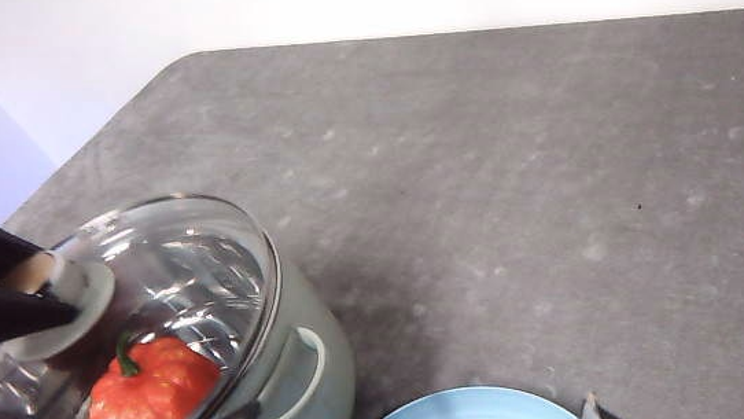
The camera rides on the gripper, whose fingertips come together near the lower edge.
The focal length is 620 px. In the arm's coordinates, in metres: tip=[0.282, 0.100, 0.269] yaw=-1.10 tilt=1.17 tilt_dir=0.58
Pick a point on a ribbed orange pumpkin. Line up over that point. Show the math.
Ribbed orange pumpkin: at (153, 394)
Spot straight below the gripper: below the image
Error right in the image ≈ -0.210 m
Error up in the image ≈ 0.150 m
Image right, in the arm's axes = (cos(yaw), sin(yaw)) = (cos(-1.10), sin(-1.10)) = (0.454, -0.891)
Image up, in the arm's axes = (-sin(yaw), cos(yaw)) = (0.891, 0.454)
Move = error right · image right + error up · image up = -0.210 · (0.454, -0.891) + 0.150 · (0.891, 0.454) = (0.038, 0.255) m
Goal = tip + move = (0.282, 0.100) + (0.038, 0.255) = (0.320, 0.355) m
Length of the move = √(0.038² + 0.255²) = 0.258 m
Already lined up (within 0.02 m)? 0.258 ≥ 0.02, so no
